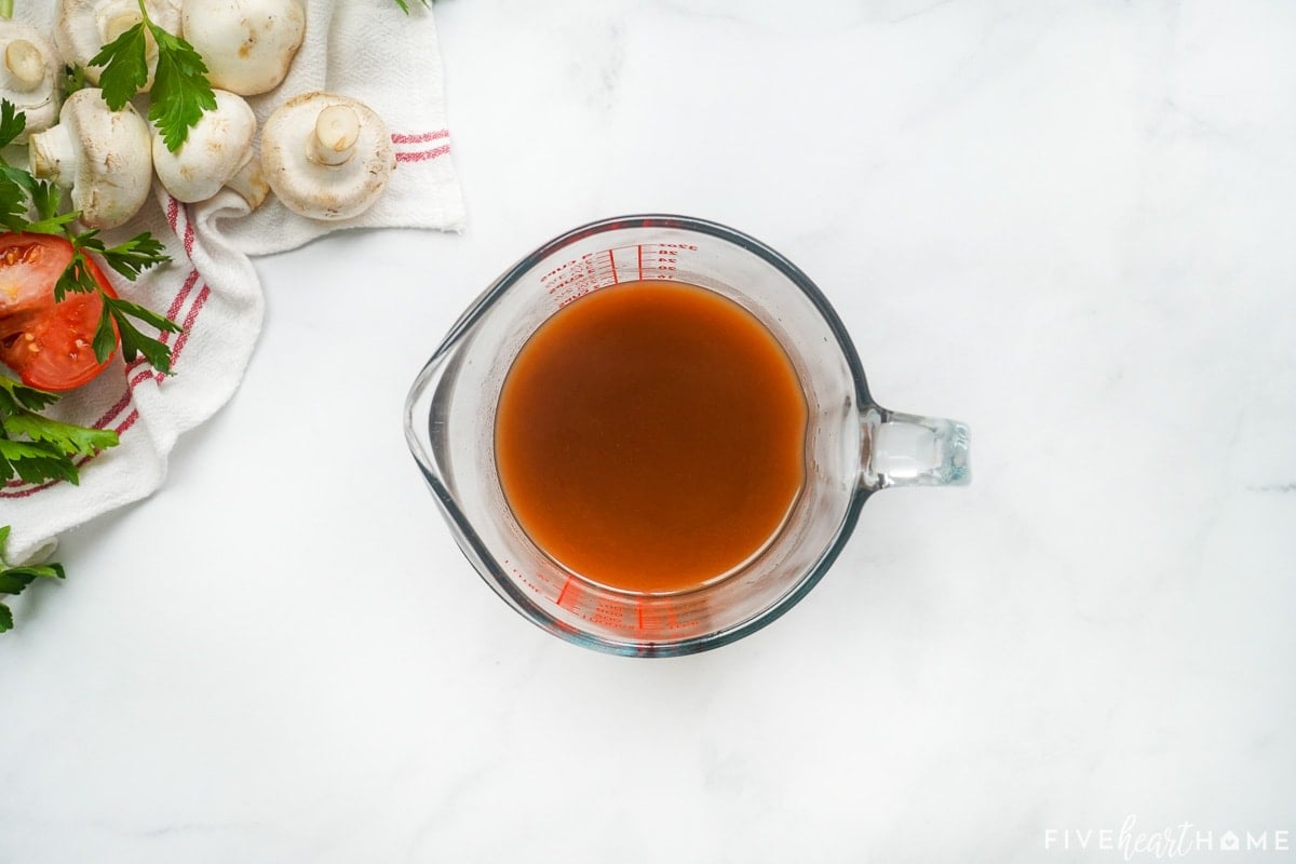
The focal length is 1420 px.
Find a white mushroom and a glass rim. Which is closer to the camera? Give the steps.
White mushroom: pixel (96, 158), depth ≈ 42.6 cm
Glass rim: pixel (487, 556), depth ≈ 38.1 cm
Compare the depths: 38.1 < 42.6
Answer: glass rim
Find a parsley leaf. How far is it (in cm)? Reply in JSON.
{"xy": [116, 306], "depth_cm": 42.3}
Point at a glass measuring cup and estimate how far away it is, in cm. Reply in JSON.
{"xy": [832, 433], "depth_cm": 40.3}
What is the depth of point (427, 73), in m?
0.454
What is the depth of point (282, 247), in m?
0.454
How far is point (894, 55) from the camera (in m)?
0.459
